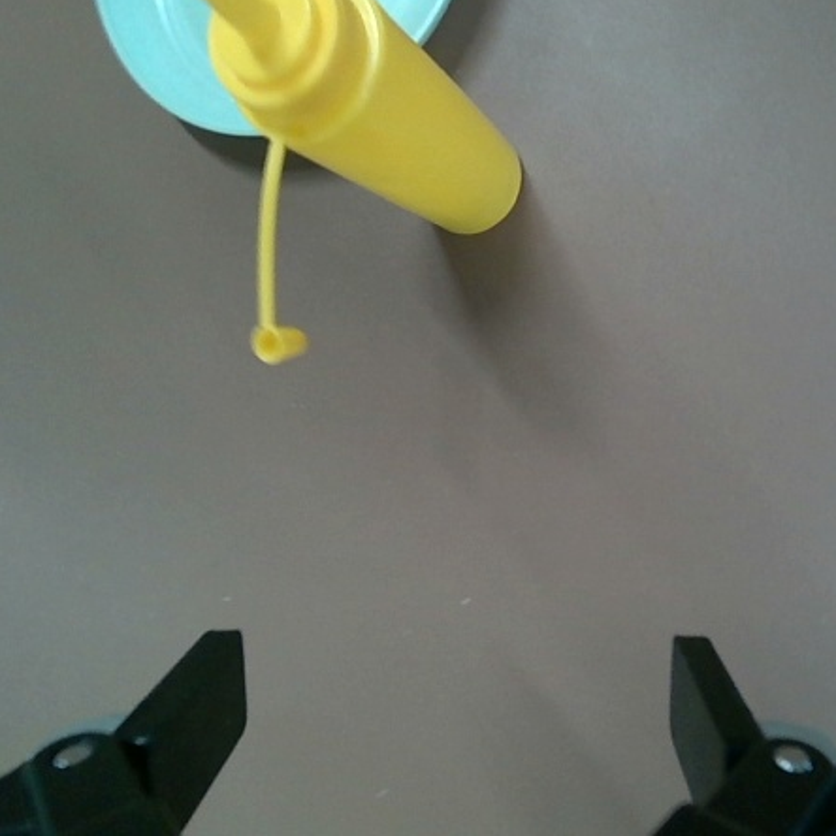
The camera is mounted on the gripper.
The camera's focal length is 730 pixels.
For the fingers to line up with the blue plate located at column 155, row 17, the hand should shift 16 centimetres to the left.
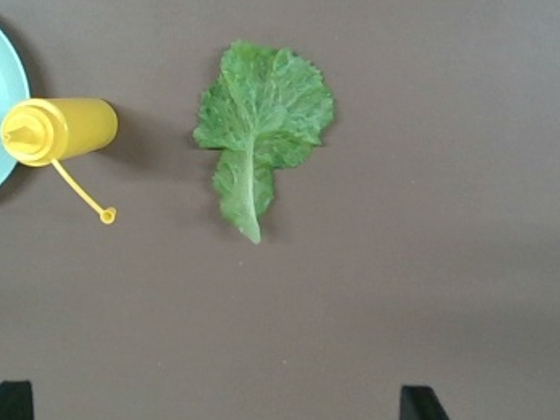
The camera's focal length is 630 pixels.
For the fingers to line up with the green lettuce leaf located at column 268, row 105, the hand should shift 2 centimetres to the right.
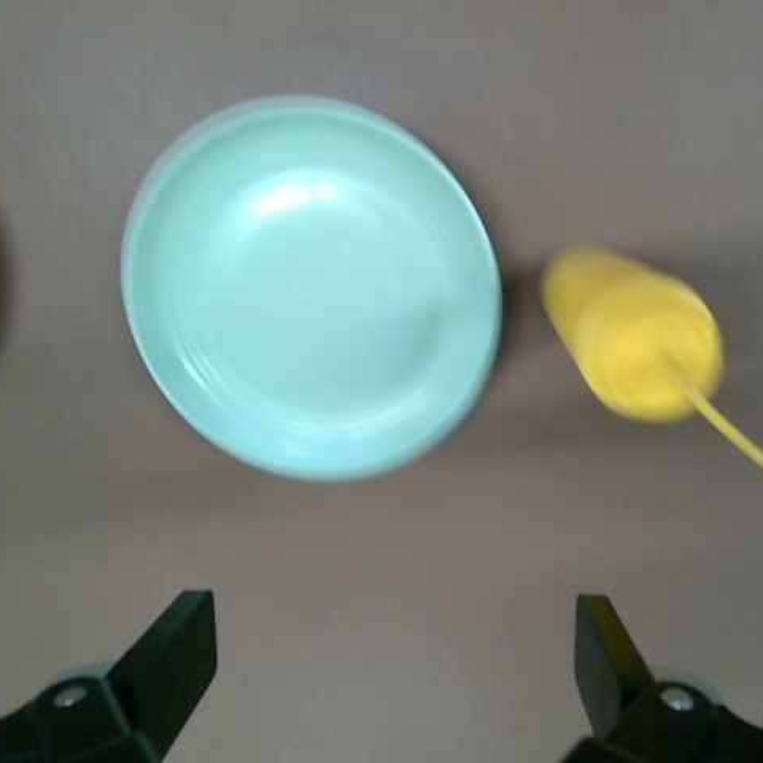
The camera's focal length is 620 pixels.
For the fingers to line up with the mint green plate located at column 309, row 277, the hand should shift 6 centimetres to the left.
